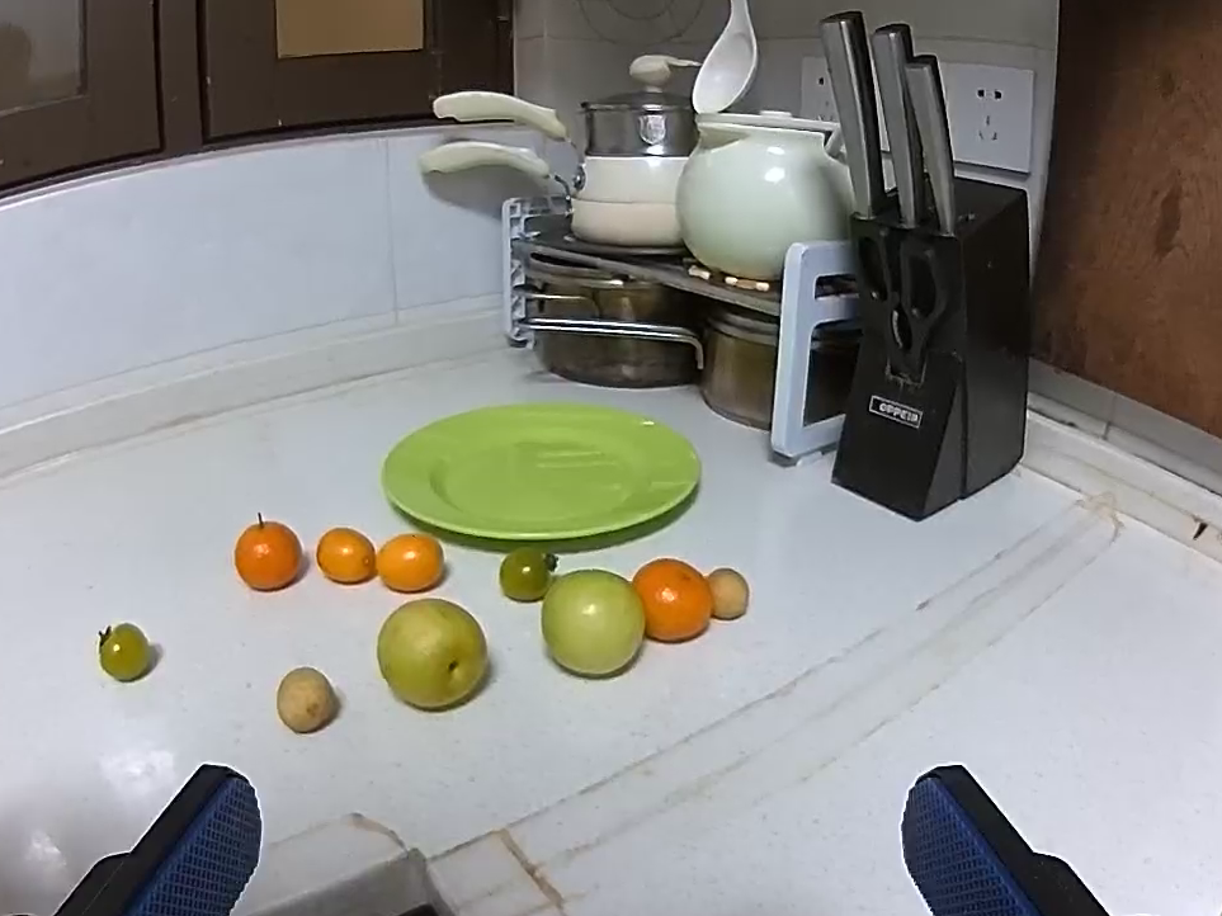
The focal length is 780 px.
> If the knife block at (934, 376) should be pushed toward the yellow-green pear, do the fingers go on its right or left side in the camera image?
Right.
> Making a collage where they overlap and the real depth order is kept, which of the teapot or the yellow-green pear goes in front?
The yellow-green pear.
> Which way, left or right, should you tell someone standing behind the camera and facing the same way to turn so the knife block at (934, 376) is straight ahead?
Right.
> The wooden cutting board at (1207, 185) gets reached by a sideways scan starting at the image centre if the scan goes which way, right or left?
Right.
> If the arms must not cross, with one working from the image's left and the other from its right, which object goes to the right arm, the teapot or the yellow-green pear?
The teapot.
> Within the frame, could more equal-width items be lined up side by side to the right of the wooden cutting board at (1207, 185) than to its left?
No.
